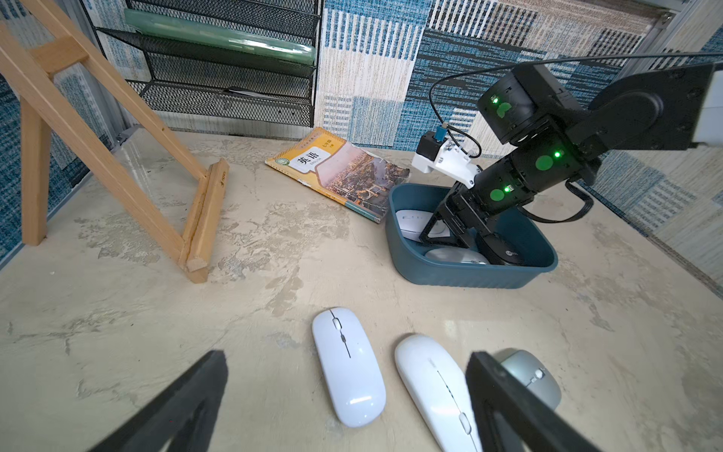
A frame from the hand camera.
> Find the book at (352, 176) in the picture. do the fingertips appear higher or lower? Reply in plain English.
The fingertips are lower in the picture.
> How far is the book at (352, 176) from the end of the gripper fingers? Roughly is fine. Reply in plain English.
The separation between the fingertips and the book at (352, 176) measures 0.43 m.
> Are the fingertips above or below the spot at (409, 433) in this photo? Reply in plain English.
In the photo, the fingertips are above the spot at (409, 433).
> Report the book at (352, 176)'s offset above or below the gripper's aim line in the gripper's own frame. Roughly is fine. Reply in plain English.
The up/down offset of the book at (352, 176) from the tool axis, in the end effector's frame, is 0.07 m down.
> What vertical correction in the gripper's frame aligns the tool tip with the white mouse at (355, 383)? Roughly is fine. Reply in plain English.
The TCP, moving up or down in the tool frame to center on the white mouse at (355, 383), needs to go 0.15 m down.
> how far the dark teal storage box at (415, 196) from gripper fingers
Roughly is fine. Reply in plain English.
Measured from the fingertips, the dark teal storage box at (415, 196) is 0.36 m away.
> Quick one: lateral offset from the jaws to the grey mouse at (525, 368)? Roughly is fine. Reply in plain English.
Lining my fingers up with the grey mouse at (525, 368) takes a sideways move of 0.20 m to the right.
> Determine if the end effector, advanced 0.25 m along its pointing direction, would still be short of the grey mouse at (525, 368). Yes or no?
no
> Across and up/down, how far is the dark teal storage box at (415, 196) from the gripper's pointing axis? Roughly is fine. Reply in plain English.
The alignment correction needed for the dark teal storage box at (415, 196) in the gripper frame is 0.11 m to the right and 0.07 m down.
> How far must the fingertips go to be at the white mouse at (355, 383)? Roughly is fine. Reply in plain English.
From the fingertips, the distance to the white mouse at (355, 383) comes to 0.18 m.
